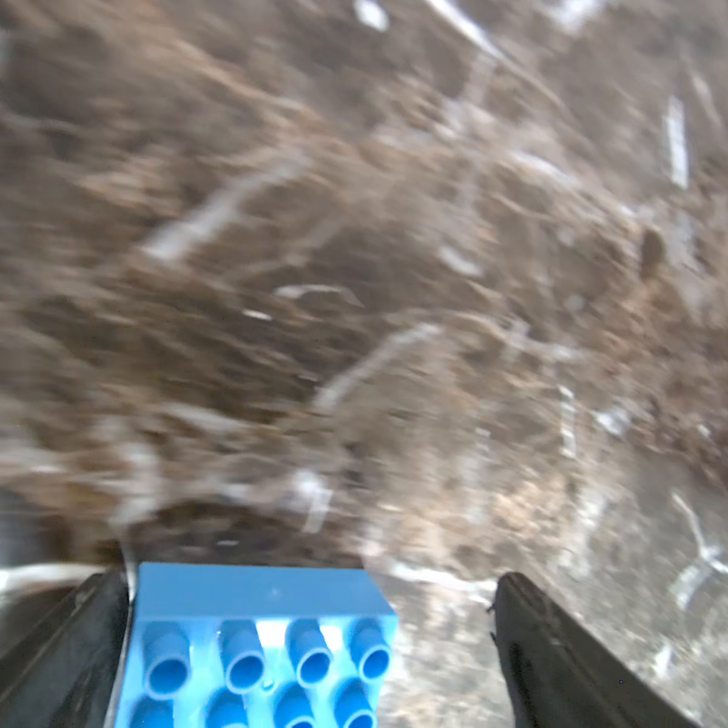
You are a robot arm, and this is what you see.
Operator: Work out how far left or right the blue brick at [257, 642] is from the claw.
Robot: Left 1.0 cm.
Operator: How far into the scene is the blue brick at [257, 642], counting from the camera?
Robot: 8.8 cm.
